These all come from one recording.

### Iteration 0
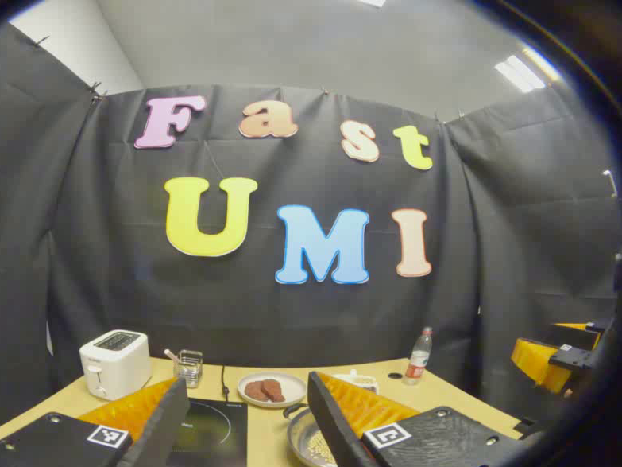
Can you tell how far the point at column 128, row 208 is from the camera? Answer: 781 mm
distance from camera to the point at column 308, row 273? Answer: 947 mm
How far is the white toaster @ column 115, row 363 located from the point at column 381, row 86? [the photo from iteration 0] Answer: 2488 mm
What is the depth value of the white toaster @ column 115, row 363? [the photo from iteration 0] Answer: 382 mm

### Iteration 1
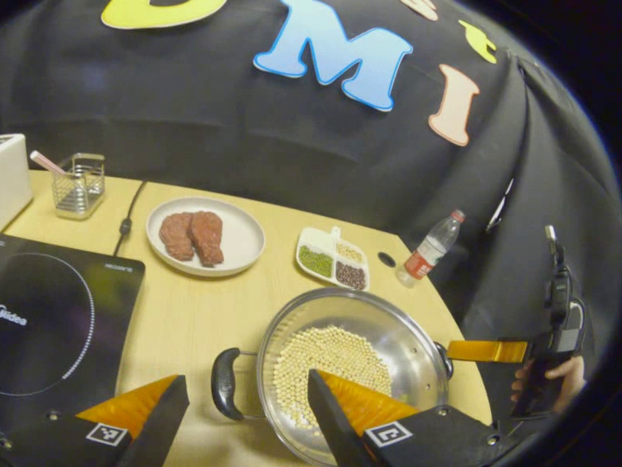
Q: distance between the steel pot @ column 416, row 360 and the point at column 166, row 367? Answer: 341 mm

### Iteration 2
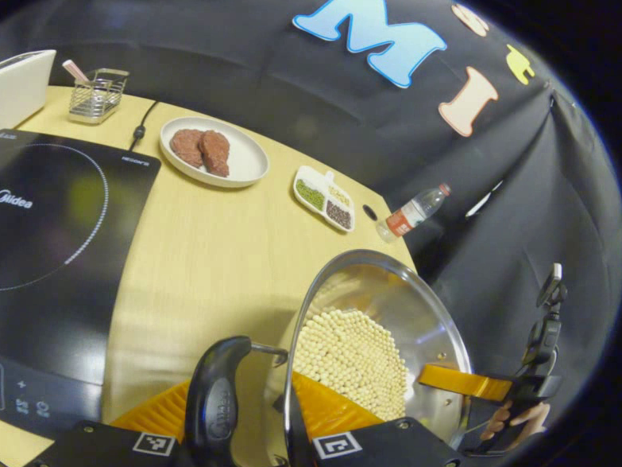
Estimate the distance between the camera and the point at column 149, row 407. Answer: 65 mm
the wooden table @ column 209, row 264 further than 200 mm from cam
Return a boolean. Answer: True
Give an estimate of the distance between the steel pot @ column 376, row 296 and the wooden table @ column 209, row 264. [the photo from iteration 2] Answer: 196 mm
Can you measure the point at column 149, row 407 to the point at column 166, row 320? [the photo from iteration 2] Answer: 160 mm
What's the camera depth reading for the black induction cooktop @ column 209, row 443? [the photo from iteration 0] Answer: 288 mm
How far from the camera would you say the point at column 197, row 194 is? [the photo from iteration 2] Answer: 342 mm
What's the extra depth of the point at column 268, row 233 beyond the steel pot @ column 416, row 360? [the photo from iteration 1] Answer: 208 mm
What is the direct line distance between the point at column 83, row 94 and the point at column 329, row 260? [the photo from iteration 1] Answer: 711 mm
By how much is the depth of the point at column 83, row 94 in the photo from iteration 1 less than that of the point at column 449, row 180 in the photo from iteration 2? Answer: 610 mm
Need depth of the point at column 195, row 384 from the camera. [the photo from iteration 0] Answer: 571 mm
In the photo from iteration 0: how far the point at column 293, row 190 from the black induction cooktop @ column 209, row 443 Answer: 942 mm
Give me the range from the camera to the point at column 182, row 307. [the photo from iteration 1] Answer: 283 mm
